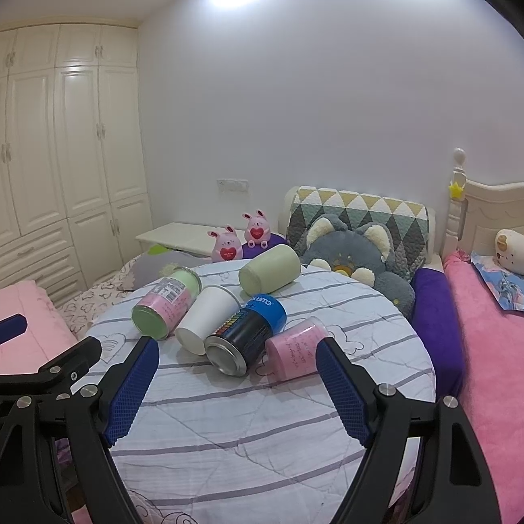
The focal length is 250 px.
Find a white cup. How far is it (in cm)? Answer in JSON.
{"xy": [215, 304], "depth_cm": 34.6}
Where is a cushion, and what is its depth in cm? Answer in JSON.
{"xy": [405, 219], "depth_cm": 86.2}
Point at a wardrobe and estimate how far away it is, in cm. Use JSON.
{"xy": [33, 182], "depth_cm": 121.1}
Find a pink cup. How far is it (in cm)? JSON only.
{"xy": [291, 350], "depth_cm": 26.4}
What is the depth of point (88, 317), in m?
1.14
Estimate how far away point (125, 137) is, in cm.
170.1
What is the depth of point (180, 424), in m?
0.23
